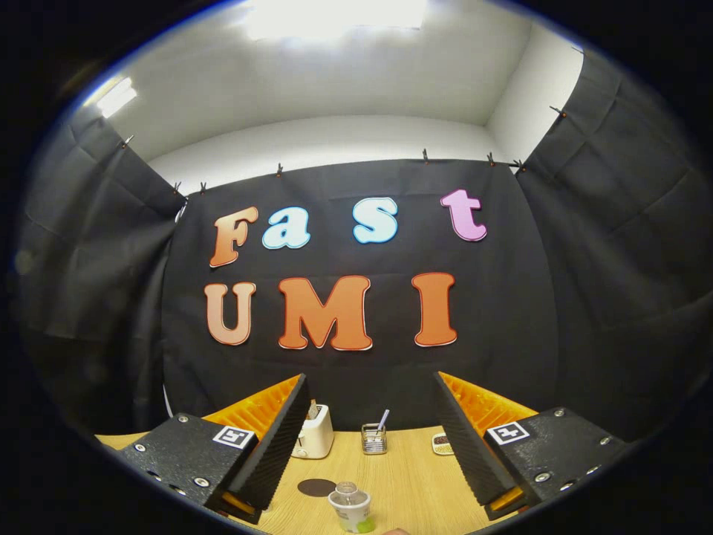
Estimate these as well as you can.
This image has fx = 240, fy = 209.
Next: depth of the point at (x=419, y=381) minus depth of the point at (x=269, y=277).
Around -0.233 m, I think.
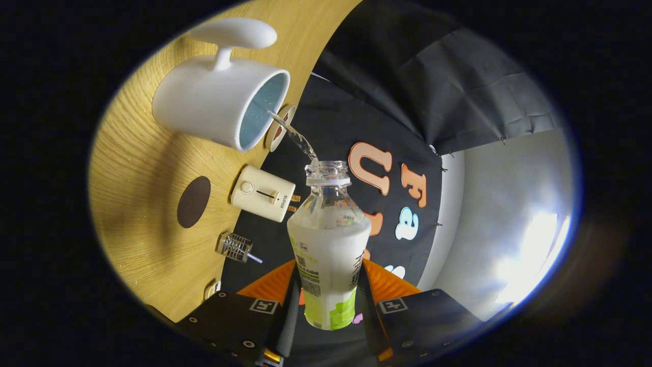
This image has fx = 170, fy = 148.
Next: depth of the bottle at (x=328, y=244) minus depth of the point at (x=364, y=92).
Around -0.829 m, I think.
